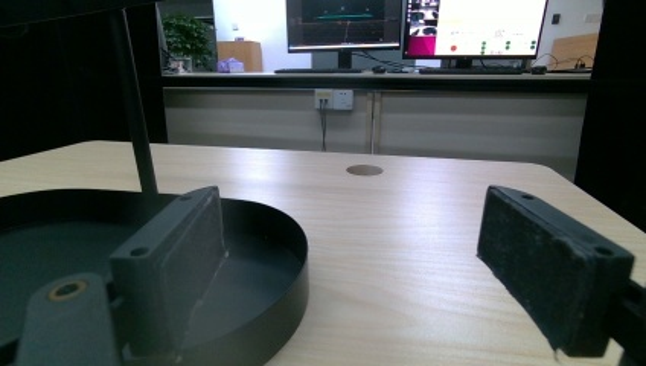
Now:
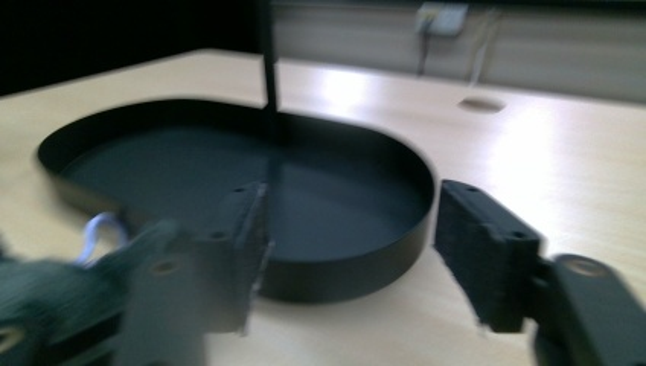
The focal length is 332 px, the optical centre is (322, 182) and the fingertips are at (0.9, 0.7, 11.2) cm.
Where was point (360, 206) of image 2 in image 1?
[241, 280]
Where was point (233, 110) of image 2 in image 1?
[114, 196]
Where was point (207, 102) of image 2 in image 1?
[85, 191]
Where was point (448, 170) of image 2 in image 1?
[334, 232]
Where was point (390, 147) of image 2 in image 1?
[267, 216]
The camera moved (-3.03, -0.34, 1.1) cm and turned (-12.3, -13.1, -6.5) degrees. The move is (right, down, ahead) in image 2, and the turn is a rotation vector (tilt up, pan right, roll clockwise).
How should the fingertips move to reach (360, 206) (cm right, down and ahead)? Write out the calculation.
In image 1: (241, 280)
Lens distortion: small
Corrected for the turn = (241, 280) rotated by (12.3, 13.1, 6.5) degrees = (314, 199)
Disparity in x = 314 - 360 = -46 px
Pixels from centre = 314 - 322 = -8 px
Depth = (focal length · move right - pixels from centre · move ahead) / disparity = (332 · (-3.03) - (-8) · 1.1) / (-46) = (-1005.96 - (-8.8)) / (-46) = -997.16 / (-46) = 21.7 cm
Right of the camera = (x - centre x) · depth / focal length = (360 - 322) · 21.7 / 332 = 2.5 cm
Down from the camera = (y - centre y) · depth / focal length = (206 - 182) · 21.7 / 332 = 1.6 cm
From the fingertips = (right, down, depth) - fingertips = (2.5, 1.6, 21.7) - (0.9, 0.7, 11.2) = (1.6, 0.9, 10.5) cm
Is that point where the fingertips would close? no
